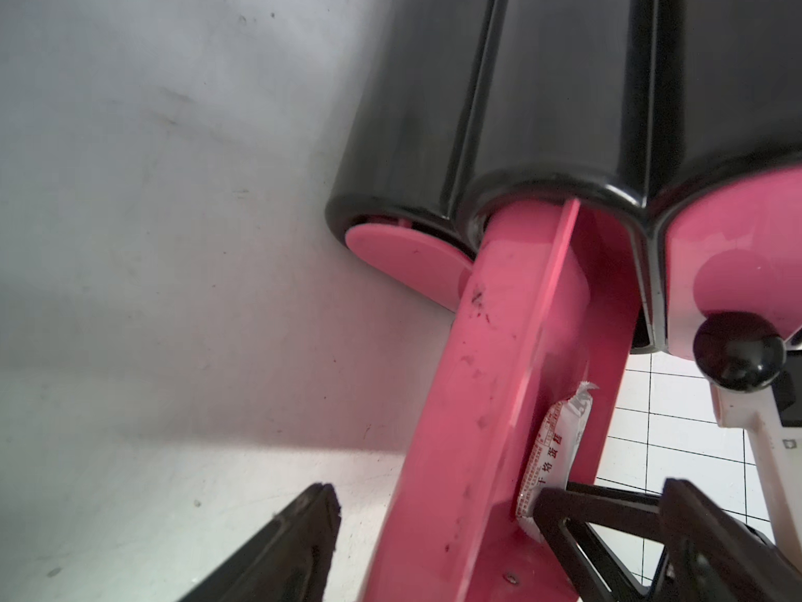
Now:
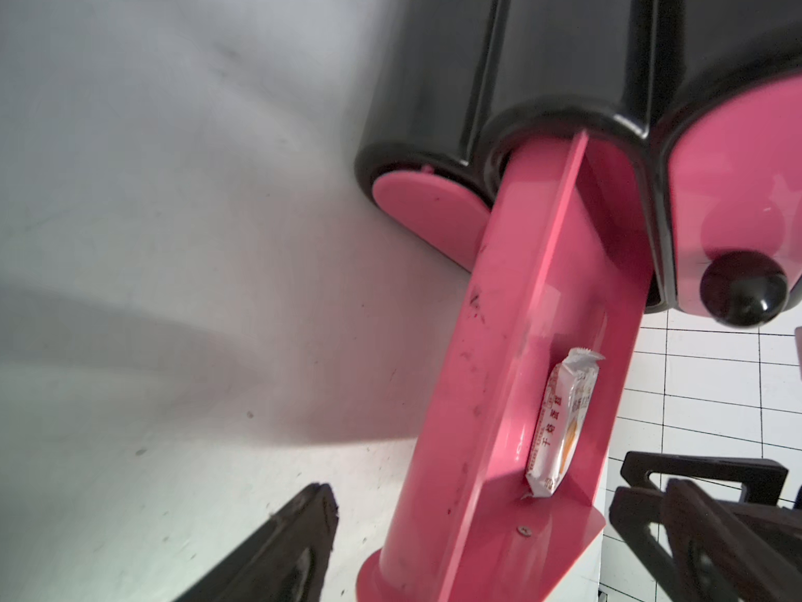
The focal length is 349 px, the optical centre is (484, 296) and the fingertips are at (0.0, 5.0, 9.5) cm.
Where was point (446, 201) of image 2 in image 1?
[426, 254]
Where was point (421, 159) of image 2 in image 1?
[398, 214]
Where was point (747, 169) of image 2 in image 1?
[749, 242]
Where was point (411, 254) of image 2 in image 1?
[388, 300]
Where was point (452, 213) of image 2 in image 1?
[432, 264]
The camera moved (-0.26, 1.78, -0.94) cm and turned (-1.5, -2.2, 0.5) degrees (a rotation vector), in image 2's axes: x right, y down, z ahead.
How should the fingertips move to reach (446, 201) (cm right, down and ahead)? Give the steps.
Match in image 1: (426, 254)
Lens distortion: small
Without the rotation = (426, 254) rotated by (1.5, 2.2, -0.5) degrees = (439, 245)
Shift in y = 245 − 201 = 44 px
Pixels from centre = 245 − 296 = -51 px
Depth = (focal length × move down − pixels from centre × move ahead) / shift = (349 × 1.78 − (-51) × (-0.94)) / 44 = (621.22 − 47.94) / 44 = 573.28 / 44 = 13.0 cm
Right of the camera ≈ -1.4 cm
Down from the camera ≈ -3.3 cm
Offset = (right, down, depth) − fingertips = (-1.4, -3.3, 13.0) − (0.0, 5.0, 9.5) = (-1.4, -8.3, 3.5) cm
Would closing now pinch that exact spot? no
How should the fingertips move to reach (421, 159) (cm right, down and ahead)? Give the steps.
Match in image 1: (398, 214)
Lens distortion: small, but non-square pixels can throw off triangulation
Depth ≈ 12.6 cm
Right of the camera ≈ -2.3 cm
Down from the camera ≈ -4.6 cm
Offset = (right, down, depth) − fingertips = (-2.3, -4.6, 12.6) − (0.0, 5.0, 9.5) = (-2.3, -9.6, 3.1) cm
Would closing now pinch that exact spot? no
